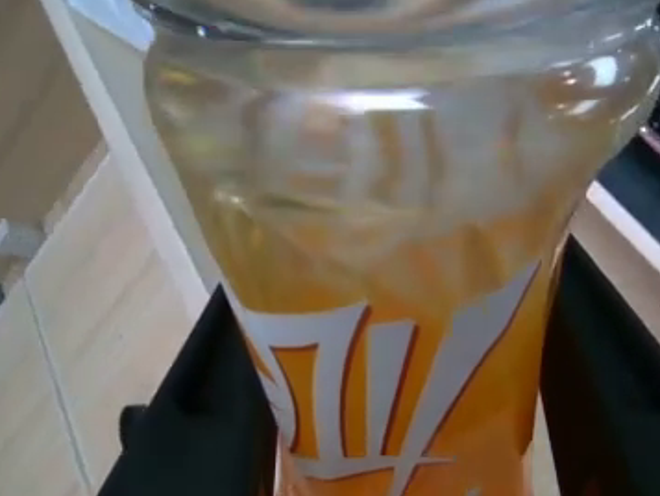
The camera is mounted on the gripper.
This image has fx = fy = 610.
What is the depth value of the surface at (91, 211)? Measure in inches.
16.5 in
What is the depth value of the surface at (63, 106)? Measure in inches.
48.5 in
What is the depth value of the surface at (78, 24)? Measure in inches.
18.6 in
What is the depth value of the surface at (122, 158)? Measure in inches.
15.8 in
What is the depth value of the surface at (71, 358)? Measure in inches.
16.6 in
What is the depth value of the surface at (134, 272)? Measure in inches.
14.9 in
